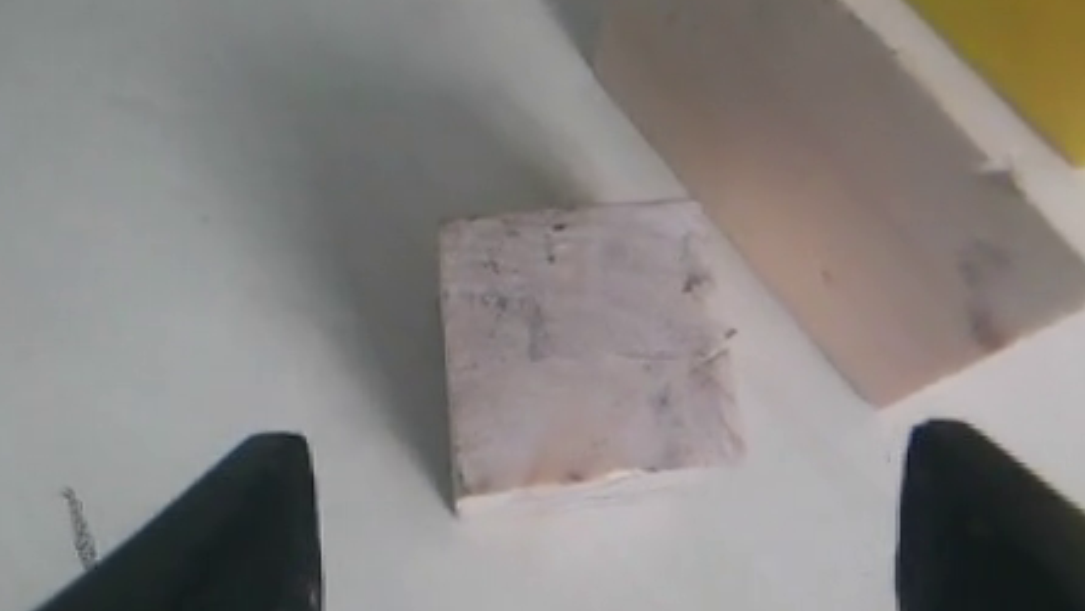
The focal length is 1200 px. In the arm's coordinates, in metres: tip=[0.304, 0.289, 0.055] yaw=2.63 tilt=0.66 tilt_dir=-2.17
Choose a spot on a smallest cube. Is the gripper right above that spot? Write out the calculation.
Smallest cube: pixel (589, 376)
Where the gripper would land: (557, 530)
Gap right in the image ≈ 0.001 m
Gap up in the image ≈ 0.020 m
Image right, in the arm's axes = (cos(yaw), sin(yaw)) = (cos(2.63), sin(2.63)) = (-0.872, 0.490)
Image up, in the arm's axes = (-sin(yaw), cos(yaw)) = (-0.490, -0.872)
Move = gap right × image right + gap up × image up = 0.001 × (-0.872, 0.490) + 0.020 × (-0.490, -0.872) = (-0.011, -0.017) m
Target = tip + move = (0.304, 0.289) + (-0.011, -0.017) = (0.293, 0.272) m
Length of the move = √((-0.011)² + (-0.017)²) = 0.02025 m
Lined up (within 0.02 m)? 0.02025 ≥ 0.02, so no
